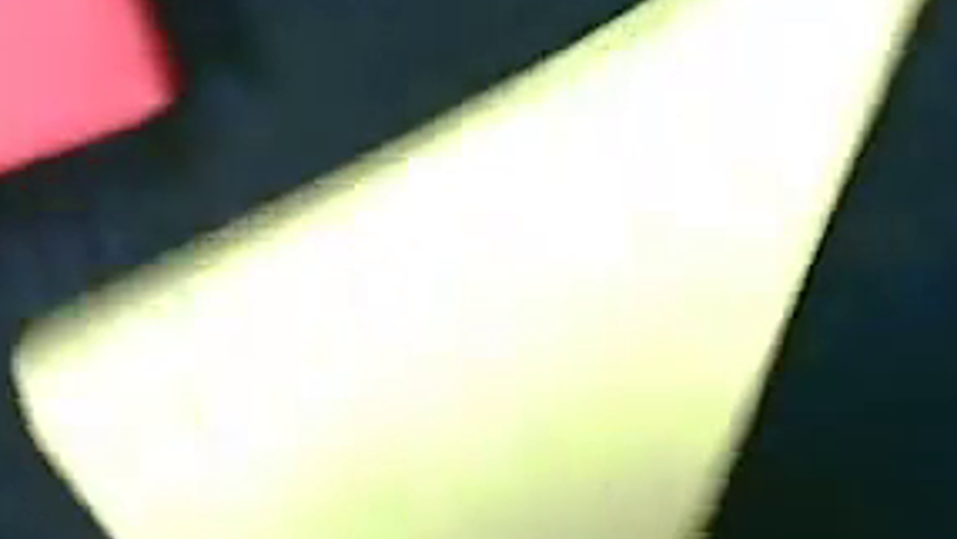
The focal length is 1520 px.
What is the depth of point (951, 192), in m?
0.105
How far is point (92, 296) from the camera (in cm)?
11.0
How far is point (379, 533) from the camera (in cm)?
11.5
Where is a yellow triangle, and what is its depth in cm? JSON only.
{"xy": [409, 433], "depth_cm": 11.1}
